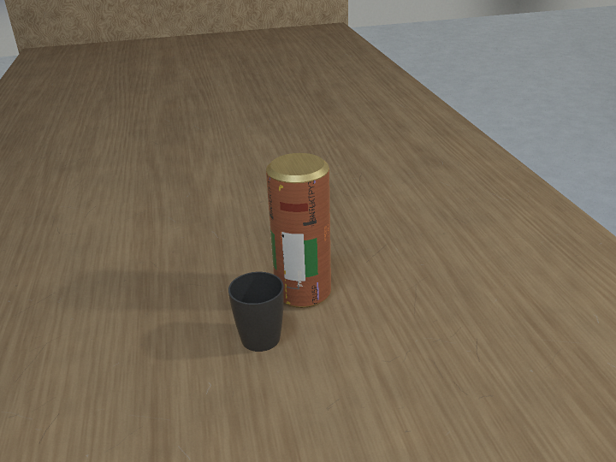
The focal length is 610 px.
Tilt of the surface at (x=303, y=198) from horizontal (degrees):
90°
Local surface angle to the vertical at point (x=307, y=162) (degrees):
90°
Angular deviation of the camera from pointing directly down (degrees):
59°
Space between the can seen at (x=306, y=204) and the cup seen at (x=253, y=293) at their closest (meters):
0.024 meters
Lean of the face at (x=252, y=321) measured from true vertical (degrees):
5°
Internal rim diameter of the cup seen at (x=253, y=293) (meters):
0.042 meters
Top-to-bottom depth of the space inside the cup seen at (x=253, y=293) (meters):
0.048 meters
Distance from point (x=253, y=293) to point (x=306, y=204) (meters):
0.091 meters
